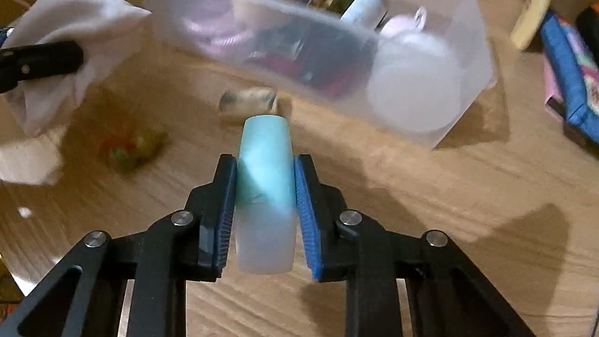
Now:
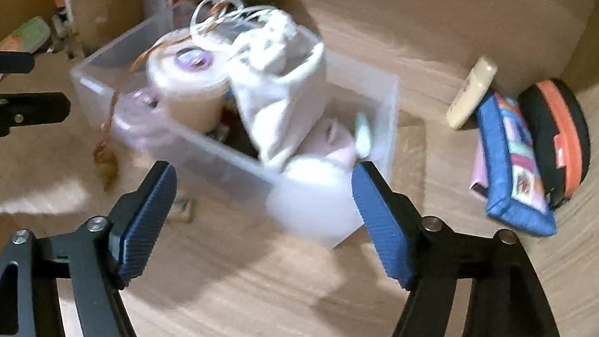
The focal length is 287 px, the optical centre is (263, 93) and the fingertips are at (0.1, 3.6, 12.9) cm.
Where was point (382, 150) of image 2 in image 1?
[468, 44]
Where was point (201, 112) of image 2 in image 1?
out of view
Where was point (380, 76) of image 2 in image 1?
out of view
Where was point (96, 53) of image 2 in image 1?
out of view
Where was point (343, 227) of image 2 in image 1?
[445, 119]
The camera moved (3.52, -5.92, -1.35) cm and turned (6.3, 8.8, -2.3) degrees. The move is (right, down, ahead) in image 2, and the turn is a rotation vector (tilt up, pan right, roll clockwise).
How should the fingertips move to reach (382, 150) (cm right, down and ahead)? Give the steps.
Match in image 1: (468, 44)
Lens distortion: too large to triangulate
Depth by eye: about 20.0 cm
Right of the camera: about 9.0 cm
Down from the camera: about 4.3 cm
From the fingertips = (right, down, depth) - fingertips = (9.0, 4.3, 20.0) - (0.1, 3.6, 12.9) = (8.9, 0.7, 7.1) cm
If I closed now, would that point be between the fingertips? no
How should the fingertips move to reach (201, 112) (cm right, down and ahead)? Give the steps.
Match in image 1: out of view, so can't triangulate
Depth by eye: about 20.6 cm
Right of the camera: about -4.6 cm
Down from the camera: about 1.4 cm
From the fingertips = (right, down, depth) - fingertips = (-4.6, 1.4, 20.6) - (0.1, 3.6, 12.9) = (-4.7, -2.2, 7.7) cm
If I closed now, would that point be between the fingertips? no
